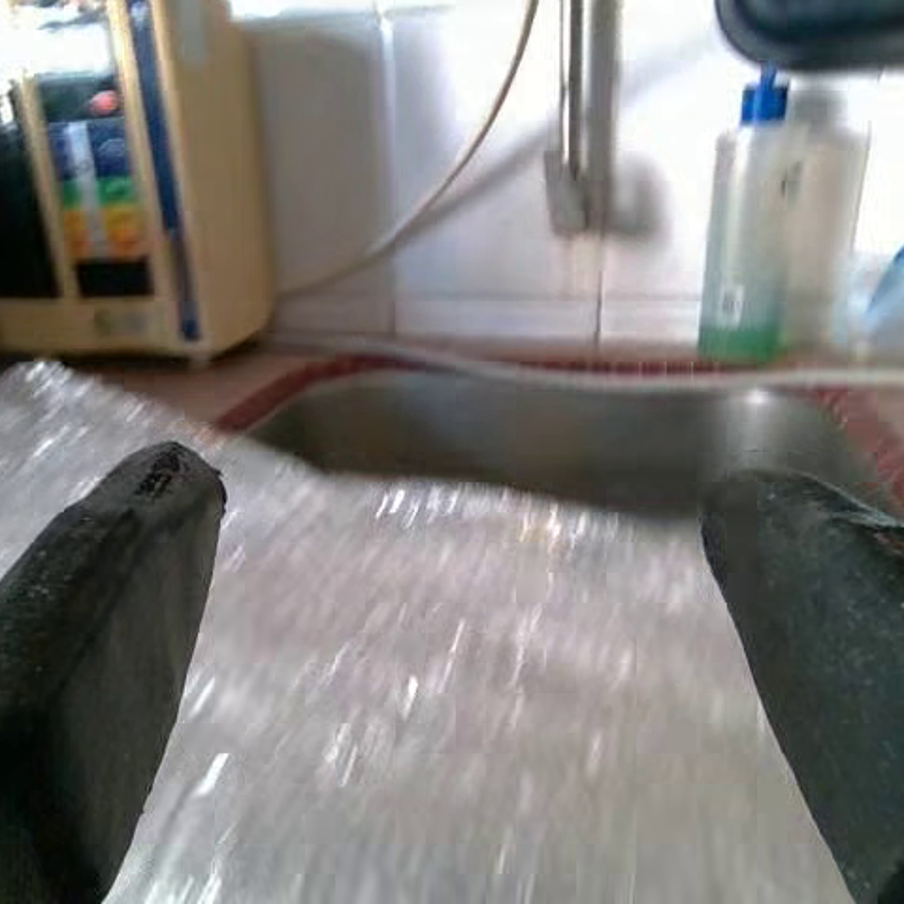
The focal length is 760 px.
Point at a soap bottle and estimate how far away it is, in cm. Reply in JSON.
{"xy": [758, 174], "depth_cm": 54.0}
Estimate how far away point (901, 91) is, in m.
0.551
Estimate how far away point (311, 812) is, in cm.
18.1
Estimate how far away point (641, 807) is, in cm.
17.5
